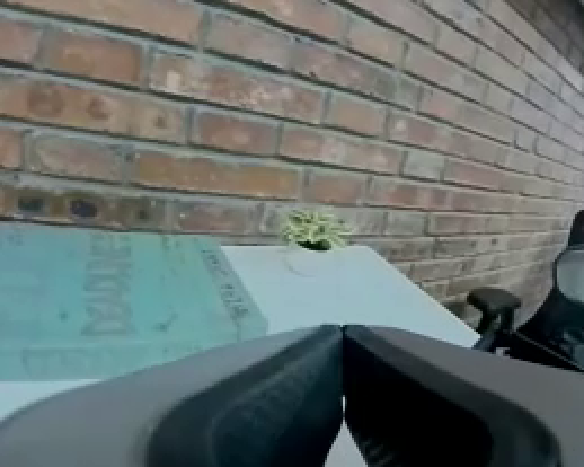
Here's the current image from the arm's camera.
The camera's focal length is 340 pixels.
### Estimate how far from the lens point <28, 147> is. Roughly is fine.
That's 33 centimetres.

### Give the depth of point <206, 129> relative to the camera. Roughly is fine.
It's 41 centimetres away.

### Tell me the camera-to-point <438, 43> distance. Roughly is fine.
The camera is 48 centimetres from point <438, 43>.

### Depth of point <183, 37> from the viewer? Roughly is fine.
It's roughly 34 centimetres from the lens.

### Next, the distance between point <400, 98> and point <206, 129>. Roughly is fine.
Roughly 31 centimetres in a straight line.

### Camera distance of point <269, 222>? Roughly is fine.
Estimated at 51 centimetres.

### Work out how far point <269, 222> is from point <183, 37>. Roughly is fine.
Close to 28 centimetres.

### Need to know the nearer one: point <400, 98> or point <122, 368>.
Point <122, 368> is the nearer one.

